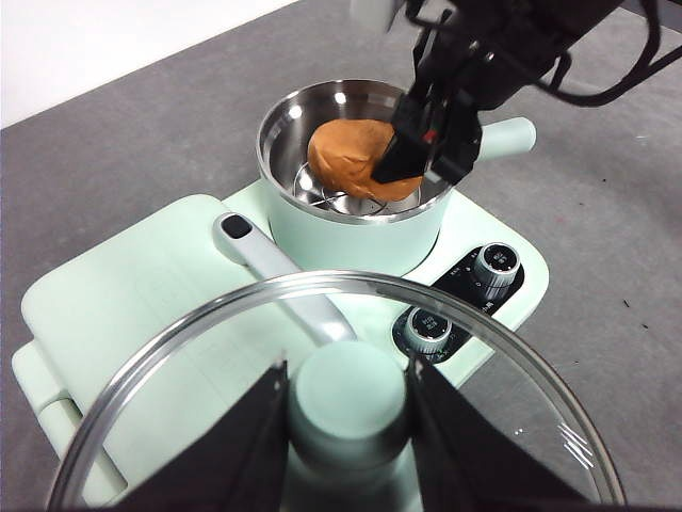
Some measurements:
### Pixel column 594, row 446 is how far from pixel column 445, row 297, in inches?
~2.6 in

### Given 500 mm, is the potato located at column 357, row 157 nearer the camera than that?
yep

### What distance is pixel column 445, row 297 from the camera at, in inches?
~7.2 in

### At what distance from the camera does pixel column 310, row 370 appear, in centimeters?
~11.0 cm

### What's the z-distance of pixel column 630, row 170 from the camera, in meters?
~0.562 m

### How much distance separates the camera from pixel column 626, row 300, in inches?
~18.0 in

